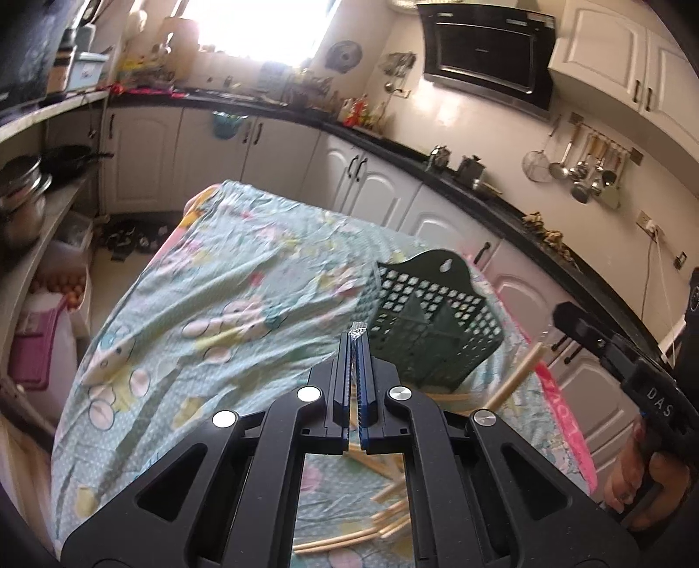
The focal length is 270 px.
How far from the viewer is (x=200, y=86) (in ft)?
4.050

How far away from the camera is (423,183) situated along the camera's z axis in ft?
3.151

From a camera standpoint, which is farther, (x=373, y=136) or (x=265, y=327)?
(x=373, y=136)

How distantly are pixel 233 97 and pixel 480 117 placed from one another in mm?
1402

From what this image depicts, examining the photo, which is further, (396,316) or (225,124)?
(225,124)

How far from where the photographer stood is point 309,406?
2.89 inches

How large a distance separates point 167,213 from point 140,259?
0.352 meters

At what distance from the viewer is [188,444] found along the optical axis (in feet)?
0.172

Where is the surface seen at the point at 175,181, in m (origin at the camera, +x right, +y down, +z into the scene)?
(-0.913, -0.514, 1.140)

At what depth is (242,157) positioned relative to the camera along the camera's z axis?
1.283m

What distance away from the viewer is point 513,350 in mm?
469

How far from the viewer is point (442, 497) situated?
4.1cm

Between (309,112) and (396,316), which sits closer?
(396,316)

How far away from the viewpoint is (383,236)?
0.680 meters

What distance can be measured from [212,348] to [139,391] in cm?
10.0

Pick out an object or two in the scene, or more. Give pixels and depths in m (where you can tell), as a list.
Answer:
- wall [560, 202]: 0.959 m
- light blue patterned cloth [210, 302]: 0.314 m
- dark green lattice utensil basket [429, 320]

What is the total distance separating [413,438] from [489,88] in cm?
162.4

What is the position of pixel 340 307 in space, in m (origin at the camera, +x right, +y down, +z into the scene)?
(-0.013, 0.043, 0.399)
